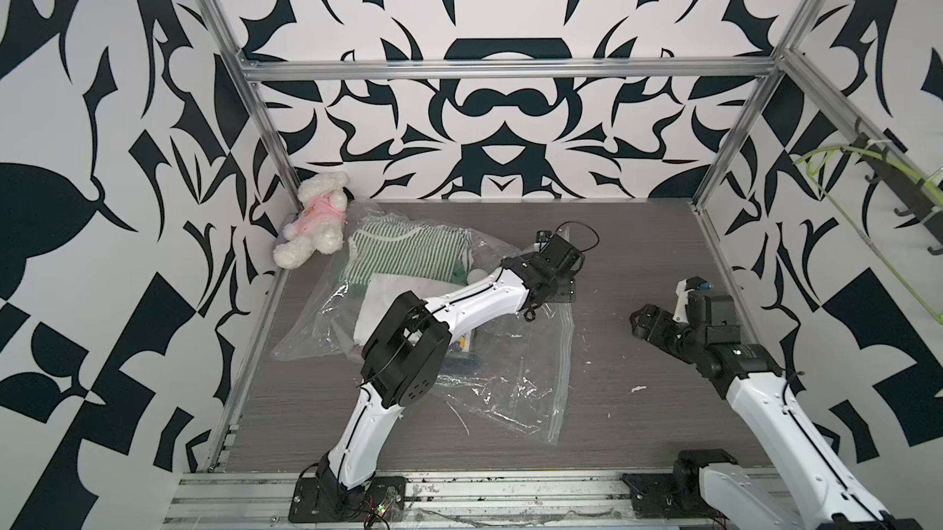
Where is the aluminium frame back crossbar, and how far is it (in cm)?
(337, 67), 95.6 cm
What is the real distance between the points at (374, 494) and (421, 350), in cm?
40.1
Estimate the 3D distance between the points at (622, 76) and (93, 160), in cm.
100.3
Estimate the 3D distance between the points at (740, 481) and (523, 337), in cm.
46.4
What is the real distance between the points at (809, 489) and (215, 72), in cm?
118.1
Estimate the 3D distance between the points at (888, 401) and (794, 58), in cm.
68.4
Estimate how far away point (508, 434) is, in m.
0.82
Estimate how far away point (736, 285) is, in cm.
110.9
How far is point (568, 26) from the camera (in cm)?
89.3
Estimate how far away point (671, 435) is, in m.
0.82
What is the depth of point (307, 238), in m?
1.03
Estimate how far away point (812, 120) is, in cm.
86.4
